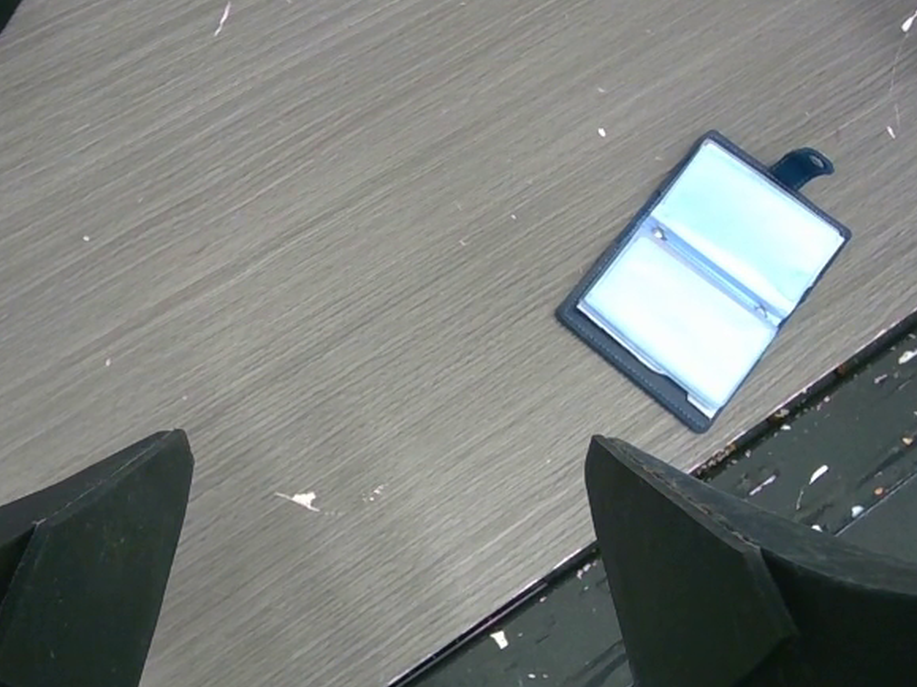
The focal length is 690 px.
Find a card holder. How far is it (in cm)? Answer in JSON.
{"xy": [686, 298], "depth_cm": 37.8}
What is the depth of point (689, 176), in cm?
39.6
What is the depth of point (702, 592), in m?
0.093
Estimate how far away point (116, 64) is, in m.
0.402
